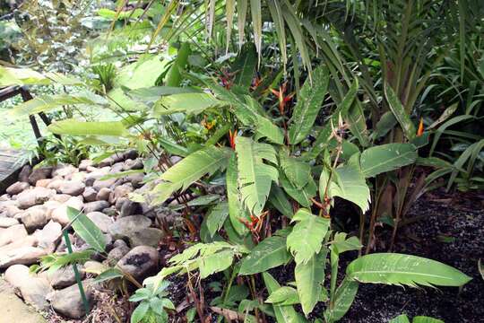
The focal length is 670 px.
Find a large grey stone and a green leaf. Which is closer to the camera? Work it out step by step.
Large grey stone: at (72, 300), depth ≈ 233.8 cm
Green leaf: at (403, 271), depth ≈ 185.2 cm
Depths: 185.2 < 233.8
Answer: green leaf
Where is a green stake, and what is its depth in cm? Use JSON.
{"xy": [76, 272], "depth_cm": 216.7}
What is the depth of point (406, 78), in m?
2.295
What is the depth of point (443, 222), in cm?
245.8
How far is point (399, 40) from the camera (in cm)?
218.1
